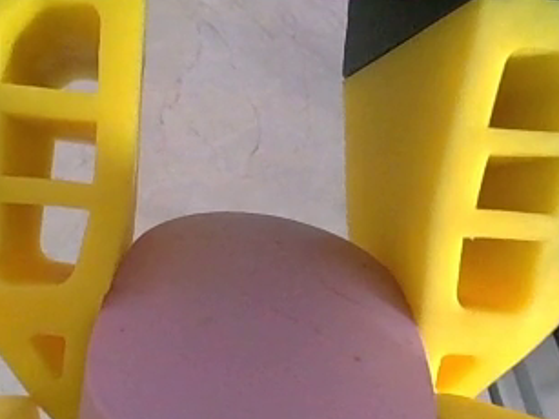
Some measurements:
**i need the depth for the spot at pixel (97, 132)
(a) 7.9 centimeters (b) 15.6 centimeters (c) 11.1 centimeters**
(a)

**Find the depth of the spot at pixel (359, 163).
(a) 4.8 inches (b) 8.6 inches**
(a)

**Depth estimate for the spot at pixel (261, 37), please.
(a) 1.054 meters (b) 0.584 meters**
(b)

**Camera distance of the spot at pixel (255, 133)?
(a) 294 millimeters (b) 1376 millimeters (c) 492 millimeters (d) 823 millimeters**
(c)

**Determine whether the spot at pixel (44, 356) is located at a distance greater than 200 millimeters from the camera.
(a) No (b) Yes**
(a)

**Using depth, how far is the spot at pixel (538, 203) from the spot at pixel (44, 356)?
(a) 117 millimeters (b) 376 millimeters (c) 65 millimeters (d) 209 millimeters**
(c)

